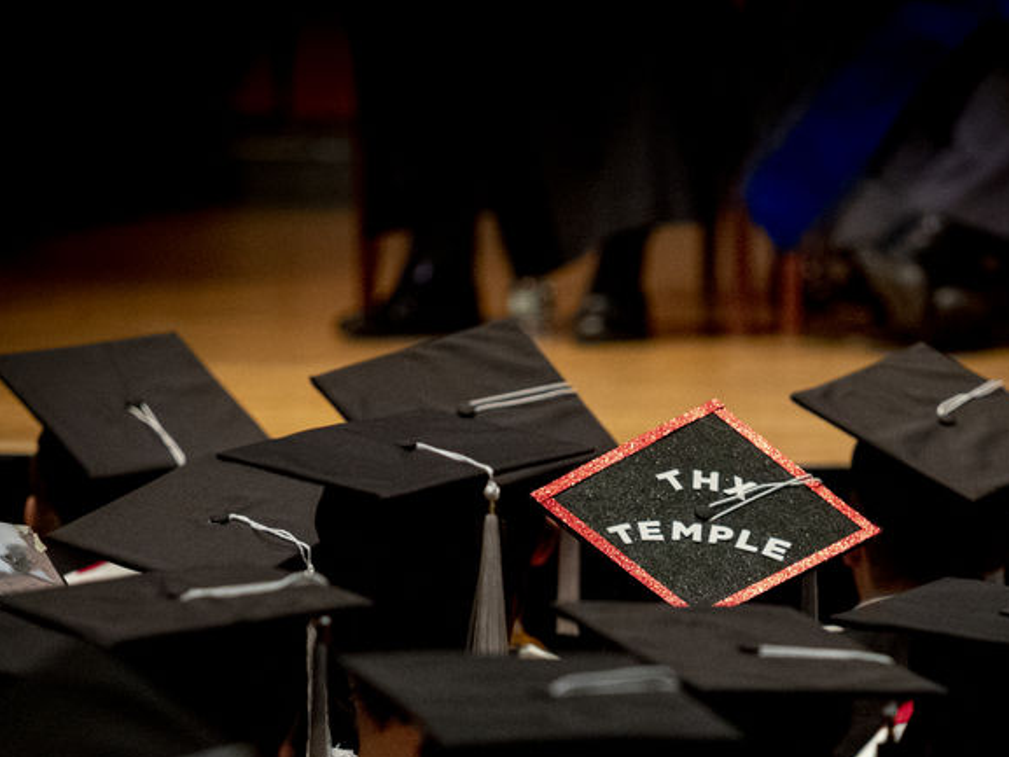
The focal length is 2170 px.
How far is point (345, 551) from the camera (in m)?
1.928
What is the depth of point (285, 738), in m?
1.800
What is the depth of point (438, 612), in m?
1.969
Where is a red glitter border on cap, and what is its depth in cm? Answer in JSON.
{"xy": [665, 430], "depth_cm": 201.2}
